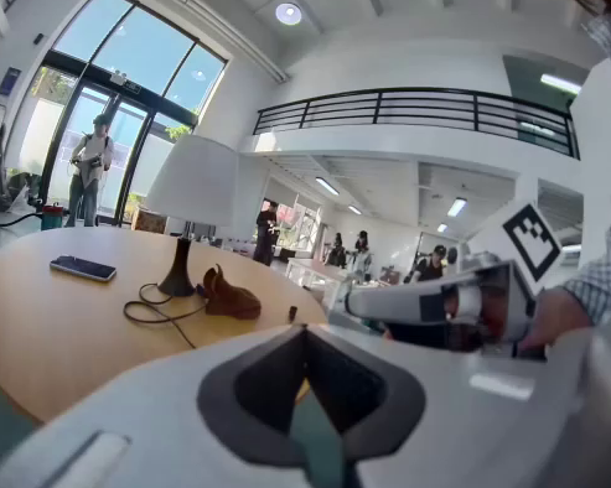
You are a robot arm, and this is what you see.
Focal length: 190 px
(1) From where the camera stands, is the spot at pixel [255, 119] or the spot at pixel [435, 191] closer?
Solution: The spot at pixel [435, 191]
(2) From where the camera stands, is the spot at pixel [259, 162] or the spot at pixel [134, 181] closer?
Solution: The spot at pixel [134, 181]
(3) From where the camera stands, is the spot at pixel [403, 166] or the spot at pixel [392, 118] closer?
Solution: The spot at pixel [392, 118]
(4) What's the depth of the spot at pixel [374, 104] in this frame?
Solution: 8.2 feet
